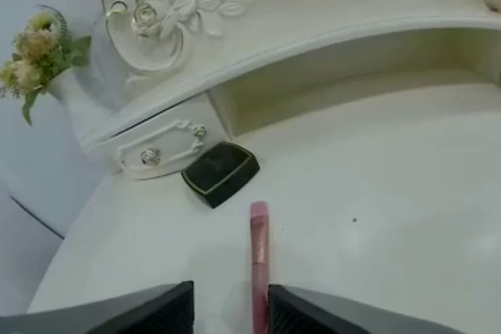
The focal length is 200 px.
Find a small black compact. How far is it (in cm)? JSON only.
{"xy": [220, 174], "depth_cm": 18.7}
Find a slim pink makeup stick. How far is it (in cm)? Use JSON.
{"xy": [260, 267], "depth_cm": 12.2}
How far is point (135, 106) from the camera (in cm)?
24.8
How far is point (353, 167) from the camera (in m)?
0.152
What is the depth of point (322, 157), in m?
0.175
